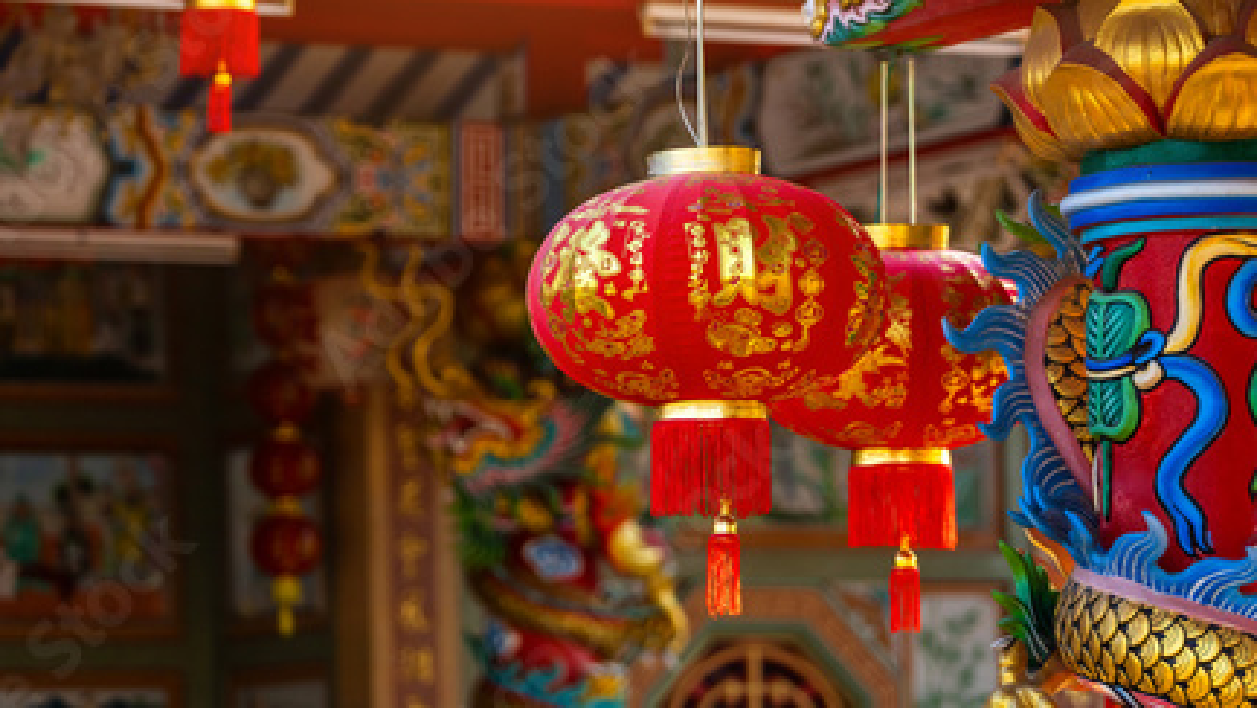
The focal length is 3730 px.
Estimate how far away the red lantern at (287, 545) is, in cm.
1334.1
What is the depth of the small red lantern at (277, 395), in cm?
1317.9
